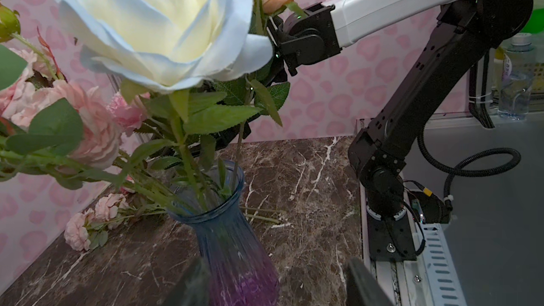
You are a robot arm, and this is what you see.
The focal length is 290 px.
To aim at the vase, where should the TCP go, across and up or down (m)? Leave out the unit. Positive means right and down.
-0.043, 0.284
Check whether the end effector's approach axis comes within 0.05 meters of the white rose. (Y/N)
N
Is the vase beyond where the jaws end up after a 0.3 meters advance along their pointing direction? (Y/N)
N
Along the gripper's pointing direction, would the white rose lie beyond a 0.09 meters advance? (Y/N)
N
